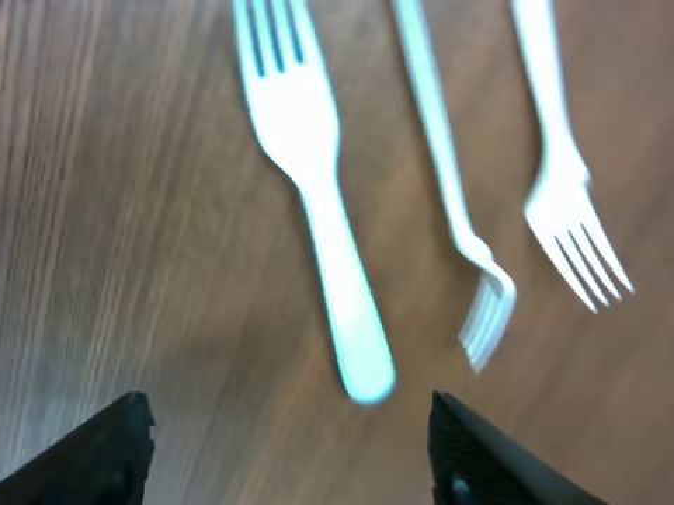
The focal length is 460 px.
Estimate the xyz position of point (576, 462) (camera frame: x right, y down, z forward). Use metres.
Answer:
(0.145, 0.128, 0.289)

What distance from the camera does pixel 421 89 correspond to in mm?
159

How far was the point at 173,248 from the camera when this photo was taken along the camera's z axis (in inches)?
5.86

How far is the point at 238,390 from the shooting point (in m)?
0.18

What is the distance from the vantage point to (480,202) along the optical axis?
0.19 metres

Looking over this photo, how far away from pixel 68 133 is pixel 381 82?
3.93 inches

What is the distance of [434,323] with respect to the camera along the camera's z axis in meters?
0.20

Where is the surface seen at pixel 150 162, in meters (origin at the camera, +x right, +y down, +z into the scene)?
(-0.058, -0.028, 0.136)

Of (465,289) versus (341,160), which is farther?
(465,289)

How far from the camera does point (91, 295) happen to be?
144 mm

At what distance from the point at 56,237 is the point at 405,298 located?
0.13 m

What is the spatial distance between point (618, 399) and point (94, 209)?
0.29 m

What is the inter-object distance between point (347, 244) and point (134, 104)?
3.28 inches

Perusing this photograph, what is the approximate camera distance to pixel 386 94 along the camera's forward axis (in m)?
0.16

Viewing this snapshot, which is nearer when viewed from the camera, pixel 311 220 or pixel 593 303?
pixel 311 220

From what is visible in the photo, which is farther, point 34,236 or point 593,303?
point 593,303

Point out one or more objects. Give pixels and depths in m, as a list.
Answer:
- brown wooden table (10, 211): 0.126 m

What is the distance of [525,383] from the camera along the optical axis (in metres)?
0.24
